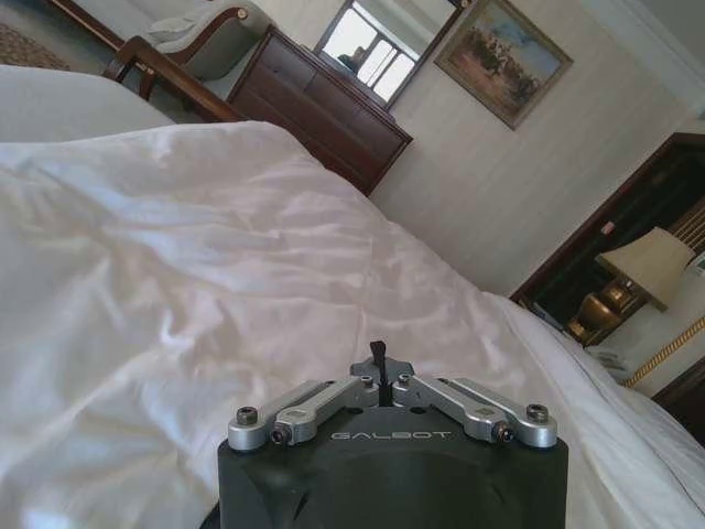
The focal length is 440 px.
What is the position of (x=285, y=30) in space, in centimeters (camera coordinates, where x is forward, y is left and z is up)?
(301.1, 48.3, 167.3)

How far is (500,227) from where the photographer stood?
3.47 meters

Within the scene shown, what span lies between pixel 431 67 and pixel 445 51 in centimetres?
14.2

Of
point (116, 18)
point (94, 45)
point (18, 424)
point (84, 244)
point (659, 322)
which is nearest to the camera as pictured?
point (18, 424)

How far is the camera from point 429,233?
350.9cm

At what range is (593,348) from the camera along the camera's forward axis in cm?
216.7

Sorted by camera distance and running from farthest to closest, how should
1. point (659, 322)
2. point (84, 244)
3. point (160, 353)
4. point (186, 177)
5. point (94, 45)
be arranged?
point (94, 45)
point (659, 322)
point (186, 177)
point (84, 244)
point (160, 353)

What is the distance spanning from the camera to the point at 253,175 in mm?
944

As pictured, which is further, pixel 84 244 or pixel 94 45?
pixel 94 45

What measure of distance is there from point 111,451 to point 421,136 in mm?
3245

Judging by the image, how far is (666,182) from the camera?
311.8 centimetres

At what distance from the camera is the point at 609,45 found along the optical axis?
9.813 ft

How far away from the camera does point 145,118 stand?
1.27 meters

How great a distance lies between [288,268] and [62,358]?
1.262 ft

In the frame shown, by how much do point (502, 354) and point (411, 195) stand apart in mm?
2495

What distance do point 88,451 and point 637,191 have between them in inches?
148.19

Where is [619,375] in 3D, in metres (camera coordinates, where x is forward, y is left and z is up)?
(2.001, -1.224, -0.485)

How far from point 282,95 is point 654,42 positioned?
8.422 ft

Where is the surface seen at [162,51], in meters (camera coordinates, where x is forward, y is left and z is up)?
(2.484, 1.110, 1.263)

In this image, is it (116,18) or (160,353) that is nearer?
(160,353)

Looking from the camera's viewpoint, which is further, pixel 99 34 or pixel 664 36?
pixel 664 36

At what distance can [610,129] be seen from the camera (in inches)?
125.25

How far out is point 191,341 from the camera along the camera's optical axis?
0.41 metres
